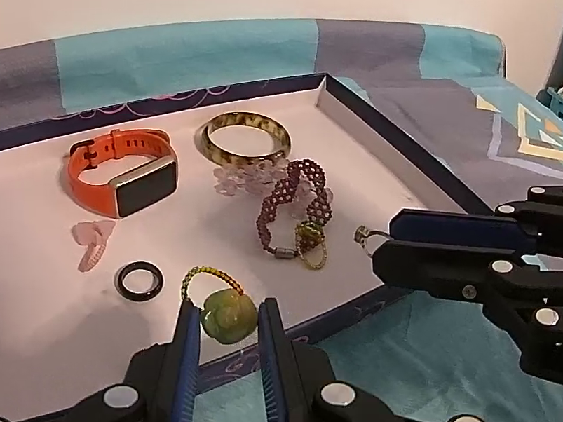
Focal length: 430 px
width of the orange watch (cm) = 6.4
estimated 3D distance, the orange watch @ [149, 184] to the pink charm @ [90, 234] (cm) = 4.3
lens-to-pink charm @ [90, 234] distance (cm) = 21.7
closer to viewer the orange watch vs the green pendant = green pendant
